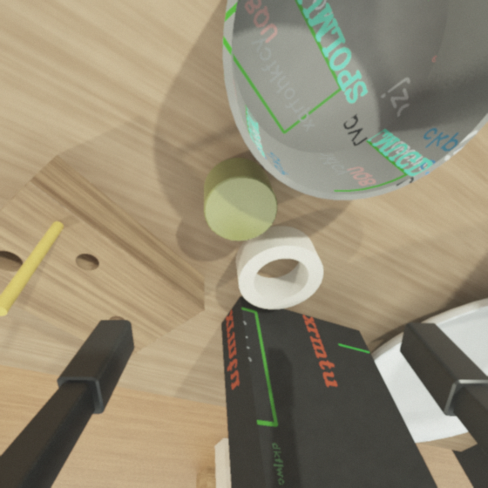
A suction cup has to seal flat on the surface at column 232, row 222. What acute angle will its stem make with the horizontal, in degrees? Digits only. 90
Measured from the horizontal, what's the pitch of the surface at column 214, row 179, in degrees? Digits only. 90
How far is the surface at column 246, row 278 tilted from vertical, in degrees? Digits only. 90
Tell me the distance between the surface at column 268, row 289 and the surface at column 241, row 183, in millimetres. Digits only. 81
